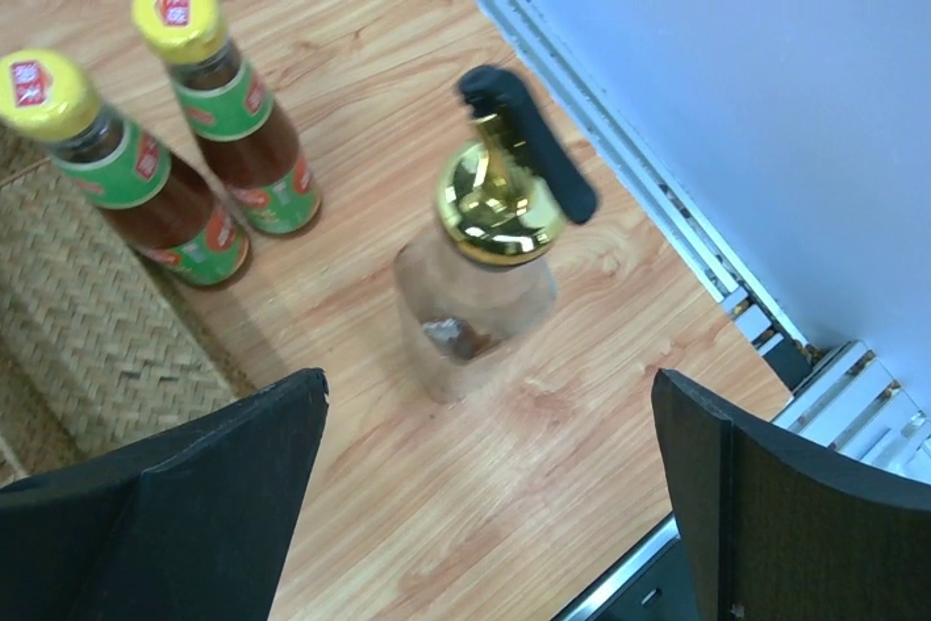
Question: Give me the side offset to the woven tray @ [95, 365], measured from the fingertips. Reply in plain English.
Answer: Best guess: 25.9 centimetres to the left.

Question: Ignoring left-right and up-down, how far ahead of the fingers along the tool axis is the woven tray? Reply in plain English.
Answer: Still 12.3 centimetres.

